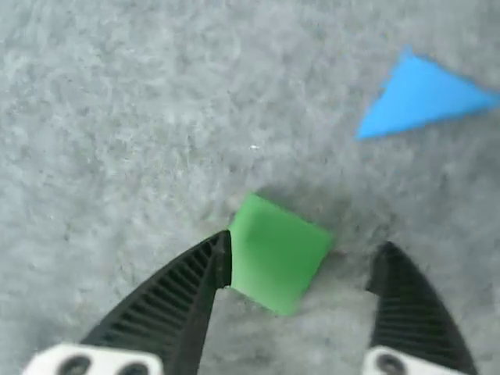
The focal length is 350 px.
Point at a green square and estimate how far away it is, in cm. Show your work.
Pixel: (280, 249)
Edges: (249, 296), (291, 213)
Apparent span = sqrt((291 - 249)^2 + (296 - 213)^2) = 93 px
Actual span: about 3.6 cm
Depth = focal length * actual span / apparent span = 350 * 3.6 / 93 = 13.5 cm
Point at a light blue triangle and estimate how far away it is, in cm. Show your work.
Pixel: (423, 94)
Edges: (411, 52), (429, 121)
Apparent span = sqrt((429 - 411)^2 + (121 - 52)^2) = 71 px
Actual span: about 2.4 cm
Depth = focal length * actual span / apparent span = 350 * 2.4 / 71 = 11.8 cm
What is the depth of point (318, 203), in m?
0.137
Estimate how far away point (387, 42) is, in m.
0.130
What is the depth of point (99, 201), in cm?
15.6
